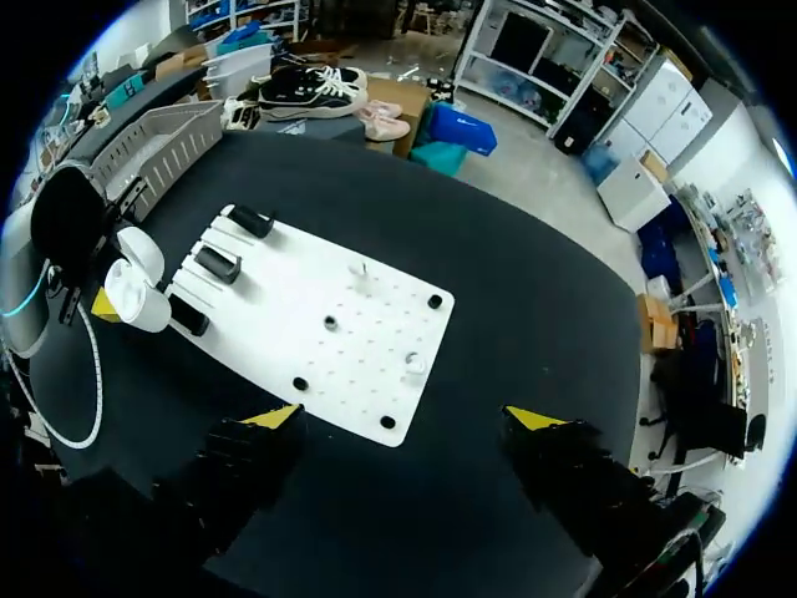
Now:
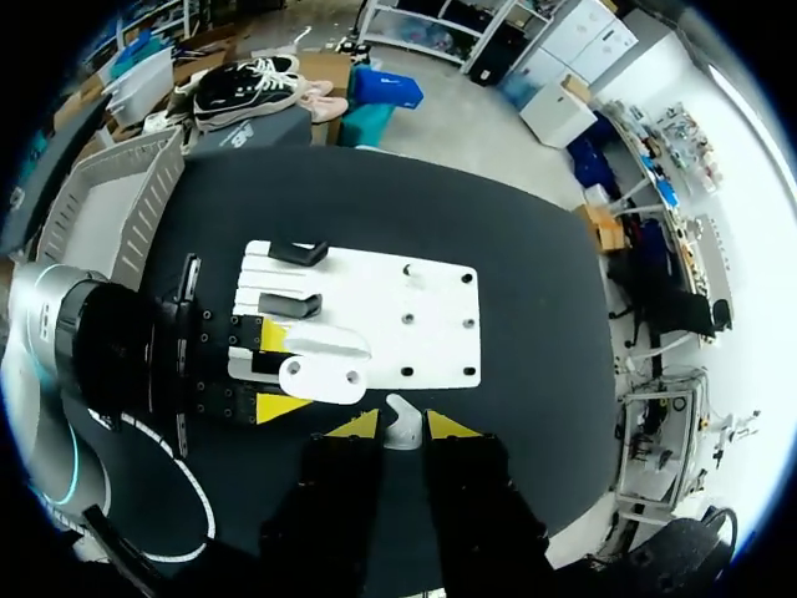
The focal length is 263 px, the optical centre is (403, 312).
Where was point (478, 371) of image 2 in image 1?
[404, 429]
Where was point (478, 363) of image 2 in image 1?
[408, 417]
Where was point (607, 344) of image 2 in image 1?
[623, 449]
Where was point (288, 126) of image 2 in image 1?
[337, 132]
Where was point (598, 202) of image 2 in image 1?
[658, 295]
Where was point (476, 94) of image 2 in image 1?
[557, 160]
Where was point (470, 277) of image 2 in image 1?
[439, 301]
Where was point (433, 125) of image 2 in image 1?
[507, 180]
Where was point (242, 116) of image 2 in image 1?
[299, 114]
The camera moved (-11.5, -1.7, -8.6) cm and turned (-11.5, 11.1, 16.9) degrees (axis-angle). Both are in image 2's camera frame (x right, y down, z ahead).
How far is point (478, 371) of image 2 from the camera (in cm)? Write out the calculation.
Same point in image 1: (404, 429)
Lens distortion: small
With the camera's turn undone = (404, 429) rotated by (11.5, -11.1, -16.9) degrees = (379, 374)
Parallax in x = 379 - 478 = -99 px
Pixels from centre = 379 - 403 = -24 px
Depth = (focal length * move right - pixels from centre * move ahead) / parallax = (263 * (-11.5) - (-24) * (-8.6)) / (-99) = (-3024.5 - 206.4) / (-99) = -3230.9 / (-99) = 32.6 cm
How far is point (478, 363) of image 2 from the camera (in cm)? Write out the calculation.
Same point in image 1: (408, 417)
Lens distortion: small
With the camera's turn undone = (408, 417) rotated by (11.5, -11.1, -16.9) degrees = (380, 362)
Parallax in x = 380 - 478 = -98 px
Pixels from centre = 380 - 403 = -23 px
Depth = (focal length * move right - pixels from centre * move ahead) / parallax = (263 * (-11.5) - (-23) * (-8.6)) / (-98) = (-3024.5 - 197.8) / (-98) = -3222.3 / (-98) = 32.9 cm
